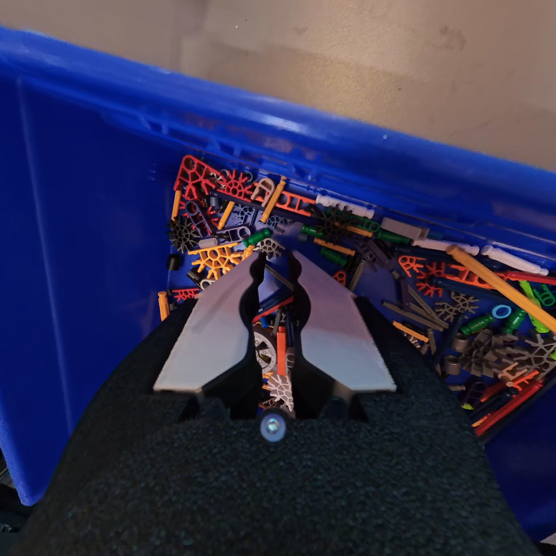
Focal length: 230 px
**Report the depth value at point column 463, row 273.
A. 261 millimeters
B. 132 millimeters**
B

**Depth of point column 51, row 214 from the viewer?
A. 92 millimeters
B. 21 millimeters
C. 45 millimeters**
A

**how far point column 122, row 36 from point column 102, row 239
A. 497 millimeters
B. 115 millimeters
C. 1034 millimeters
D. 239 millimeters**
B

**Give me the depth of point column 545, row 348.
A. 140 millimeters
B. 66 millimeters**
A

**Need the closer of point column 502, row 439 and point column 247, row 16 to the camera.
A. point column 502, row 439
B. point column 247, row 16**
B

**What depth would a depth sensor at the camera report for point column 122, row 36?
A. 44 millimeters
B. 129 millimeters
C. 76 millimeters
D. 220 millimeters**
B

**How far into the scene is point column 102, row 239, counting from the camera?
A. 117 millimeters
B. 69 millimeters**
A

